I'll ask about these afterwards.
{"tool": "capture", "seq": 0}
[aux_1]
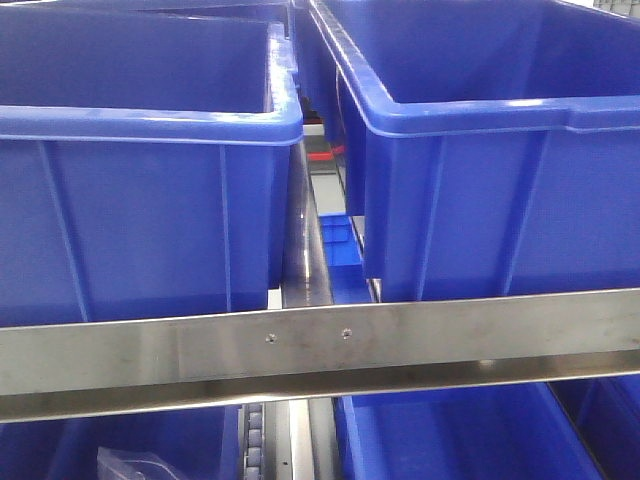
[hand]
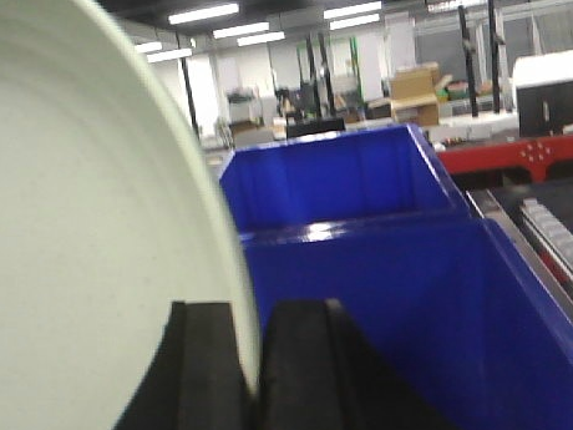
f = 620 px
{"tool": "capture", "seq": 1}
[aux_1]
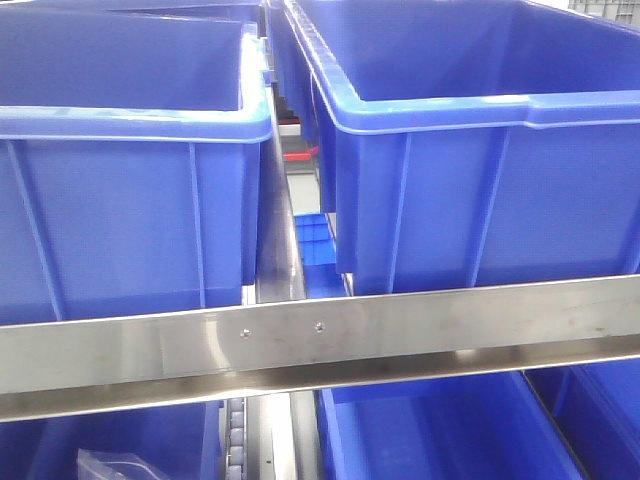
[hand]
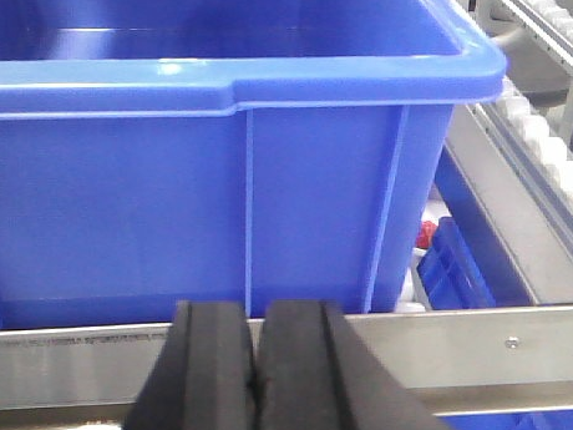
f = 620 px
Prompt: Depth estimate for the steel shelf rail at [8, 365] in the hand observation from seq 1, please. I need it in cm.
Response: Its depth is about 33.8 cm.

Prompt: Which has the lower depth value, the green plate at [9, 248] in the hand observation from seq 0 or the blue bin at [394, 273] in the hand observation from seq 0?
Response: The green plate.

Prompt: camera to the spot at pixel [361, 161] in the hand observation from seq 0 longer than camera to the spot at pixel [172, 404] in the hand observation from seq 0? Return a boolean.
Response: True

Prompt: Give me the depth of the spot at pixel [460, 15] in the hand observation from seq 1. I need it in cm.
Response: I'd estimate 29.7 cm.

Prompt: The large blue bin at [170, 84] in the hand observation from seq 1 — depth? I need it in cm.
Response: That's 23.7 cm.

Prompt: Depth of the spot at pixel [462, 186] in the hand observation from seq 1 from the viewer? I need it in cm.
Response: The spot at pixel [462, 186] in the hand observation from seq 1 sits about 45.0 cm away.

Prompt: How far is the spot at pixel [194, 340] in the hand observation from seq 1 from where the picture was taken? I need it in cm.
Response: That's 10.0 cm.

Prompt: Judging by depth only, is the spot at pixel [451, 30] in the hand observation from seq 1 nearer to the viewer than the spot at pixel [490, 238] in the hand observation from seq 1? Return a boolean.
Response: True

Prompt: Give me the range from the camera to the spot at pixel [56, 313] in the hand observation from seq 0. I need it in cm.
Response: The depth is 16.5 cm.

